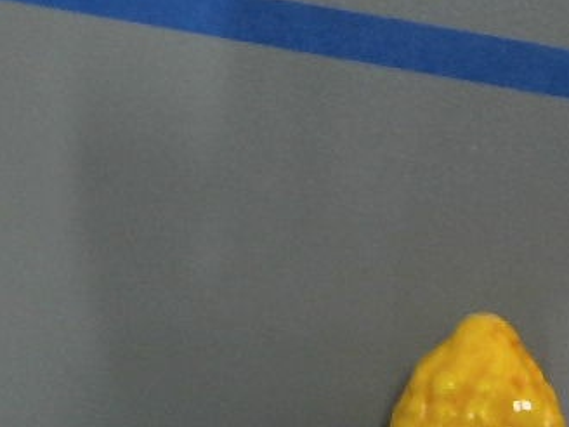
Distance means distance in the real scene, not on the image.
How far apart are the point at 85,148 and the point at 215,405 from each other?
0.062 metres

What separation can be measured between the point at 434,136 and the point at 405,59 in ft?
0.056

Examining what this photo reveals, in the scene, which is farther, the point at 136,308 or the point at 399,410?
the point at 136,308

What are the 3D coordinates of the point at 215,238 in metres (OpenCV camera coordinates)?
(-0.014, 0.005, 0.174)

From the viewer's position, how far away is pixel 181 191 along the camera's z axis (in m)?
0.173

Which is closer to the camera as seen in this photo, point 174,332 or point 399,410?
point 399,410

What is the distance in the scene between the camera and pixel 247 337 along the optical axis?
0.178 metres

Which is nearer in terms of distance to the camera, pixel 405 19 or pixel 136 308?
pixel 405 19

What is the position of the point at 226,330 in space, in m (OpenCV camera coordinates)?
(-0.012, 0.025, 0.178)

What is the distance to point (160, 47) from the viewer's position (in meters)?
0.168

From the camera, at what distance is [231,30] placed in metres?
0.165

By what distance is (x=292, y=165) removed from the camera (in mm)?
169

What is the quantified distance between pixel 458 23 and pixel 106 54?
0.073 meters

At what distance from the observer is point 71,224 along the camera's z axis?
17.8 centimetres

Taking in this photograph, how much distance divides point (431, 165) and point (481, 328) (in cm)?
3.5

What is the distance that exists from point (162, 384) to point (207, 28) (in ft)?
0.254

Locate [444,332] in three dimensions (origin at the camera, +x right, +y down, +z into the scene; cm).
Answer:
(3.4, 2.5, 17.2)

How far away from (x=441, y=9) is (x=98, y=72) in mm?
72

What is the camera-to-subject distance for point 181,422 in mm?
184

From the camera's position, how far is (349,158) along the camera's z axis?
167 mm

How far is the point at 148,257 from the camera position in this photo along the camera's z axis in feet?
0.581
